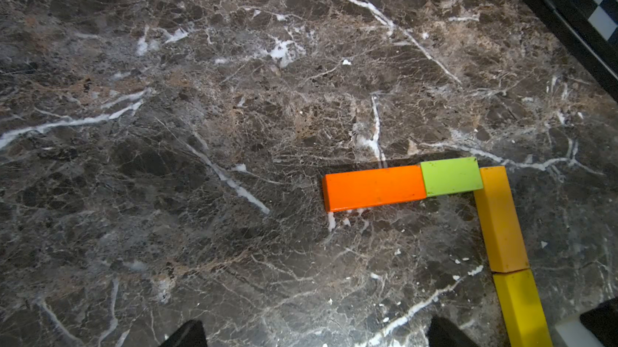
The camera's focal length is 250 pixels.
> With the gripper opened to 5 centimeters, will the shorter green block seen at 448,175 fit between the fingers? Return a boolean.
True
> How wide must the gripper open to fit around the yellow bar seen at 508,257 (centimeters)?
Around 3.3 centimeters across.
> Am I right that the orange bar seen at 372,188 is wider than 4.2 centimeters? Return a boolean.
False
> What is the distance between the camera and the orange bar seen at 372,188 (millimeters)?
Looks like 210 millimeters.
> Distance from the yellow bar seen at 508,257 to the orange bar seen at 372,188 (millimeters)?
Best guess: 138 millimeters.
